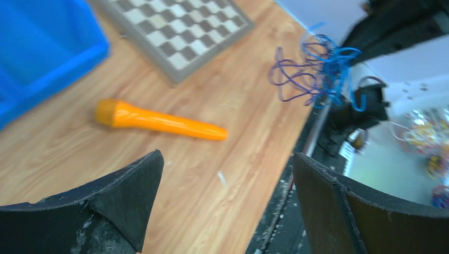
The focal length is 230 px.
In the camera image, if the gripper moves a little to the left, is it moving toward or away from the orange microphone @ [117, 114]?
toward

Would the left arm have the shorter reach to the blue bin @ [55, 46], if arms stood at the photo's left and right edges?
yes

If the frame stays fixed, which way must the picture move to put the orange microphone @ [117, 114] in the centre, left or right?
right

